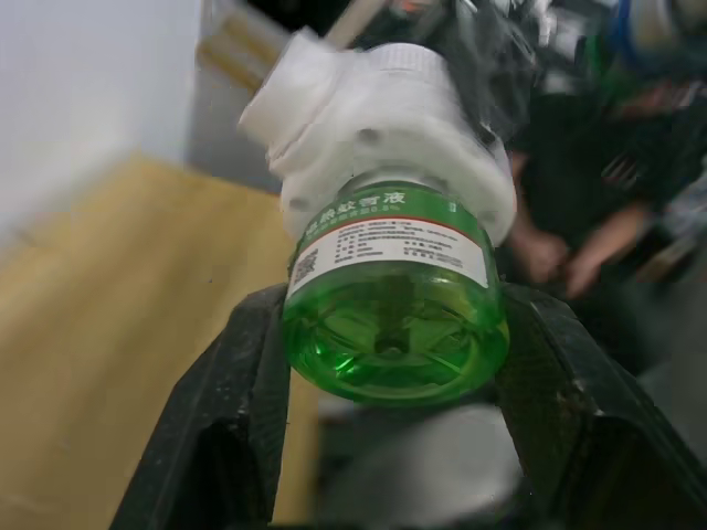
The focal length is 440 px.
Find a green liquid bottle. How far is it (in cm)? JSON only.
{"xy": [393, 319], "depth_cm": 7.4}
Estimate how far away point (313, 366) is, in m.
0.082
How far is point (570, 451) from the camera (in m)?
0.062
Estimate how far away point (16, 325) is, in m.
0.306
